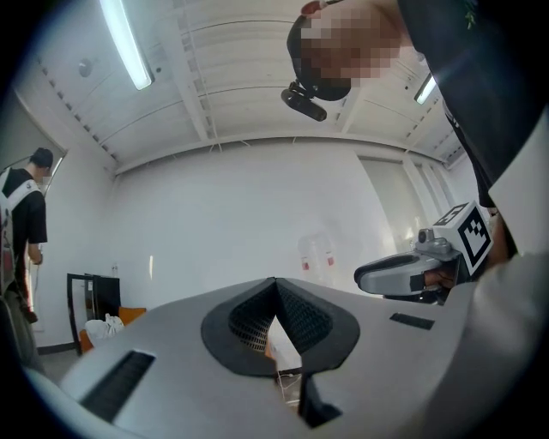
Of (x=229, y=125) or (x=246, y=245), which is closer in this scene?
(x=246, y=245)

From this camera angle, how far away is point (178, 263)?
1.13m

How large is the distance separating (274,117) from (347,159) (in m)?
1.26

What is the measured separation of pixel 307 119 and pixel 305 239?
5.757ft

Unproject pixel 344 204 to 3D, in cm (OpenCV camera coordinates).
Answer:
(84.1, -16.3, 144.3)

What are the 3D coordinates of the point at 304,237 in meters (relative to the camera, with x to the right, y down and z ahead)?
(0.254, 0.160, 1.058)

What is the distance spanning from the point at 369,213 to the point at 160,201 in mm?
2684

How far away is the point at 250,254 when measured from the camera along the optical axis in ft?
3.95

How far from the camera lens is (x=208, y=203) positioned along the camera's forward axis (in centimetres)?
137.4

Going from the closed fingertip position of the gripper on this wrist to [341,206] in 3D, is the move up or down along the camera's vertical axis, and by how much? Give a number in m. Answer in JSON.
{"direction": "up", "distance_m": 0.194}

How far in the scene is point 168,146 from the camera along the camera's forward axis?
4.781ft

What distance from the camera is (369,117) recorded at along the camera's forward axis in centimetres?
151.6

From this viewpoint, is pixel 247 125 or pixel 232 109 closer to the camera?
pixel 232 109

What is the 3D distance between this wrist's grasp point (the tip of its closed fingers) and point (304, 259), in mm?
975

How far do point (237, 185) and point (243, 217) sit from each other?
41.5 centimetres

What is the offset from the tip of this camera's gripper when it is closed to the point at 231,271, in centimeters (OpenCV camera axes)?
(-41.9, 45.4, 103.0)

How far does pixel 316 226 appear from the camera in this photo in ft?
4.36

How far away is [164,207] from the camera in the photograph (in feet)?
4.38

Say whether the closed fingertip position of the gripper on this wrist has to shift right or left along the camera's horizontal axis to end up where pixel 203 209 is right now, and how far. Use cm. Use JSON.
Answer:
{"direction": "left", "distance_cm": 80.4}

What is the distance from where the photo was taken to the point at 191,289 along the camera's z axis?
1.05 metres

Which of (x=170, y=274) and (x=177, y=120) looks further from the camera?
(x=177, y=120)

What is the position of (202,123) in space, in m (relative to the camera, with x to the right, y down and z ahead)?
(-0.886, -1.166, 1.268)

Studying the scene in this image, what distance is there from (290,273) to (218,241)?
0.78 metres

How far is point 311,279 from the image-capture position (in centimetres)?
94.9

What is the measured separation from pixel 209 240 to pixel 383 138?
10.802 ft
